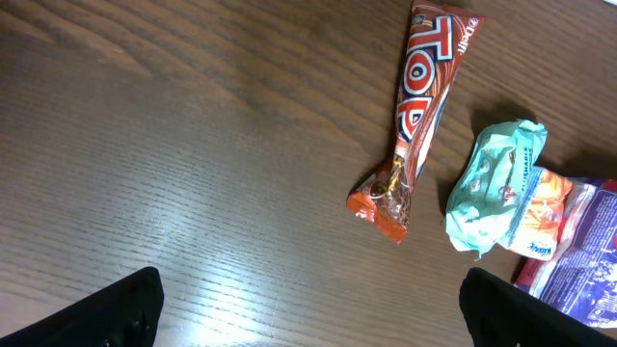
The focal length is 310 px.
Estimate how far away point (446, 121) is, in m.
0.260
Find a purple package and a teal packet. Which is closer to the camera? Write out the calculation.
Purple package: pixel (571, 280), depth ≈ 26.9 cm
Teal packet: pixel (487, 197), depth ≈ 24.2 cm
Compare the depths: 24.2 < 26.9
Closer: teal packet
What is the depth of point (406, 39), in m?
0.240
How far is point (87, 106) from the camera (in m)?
0.211
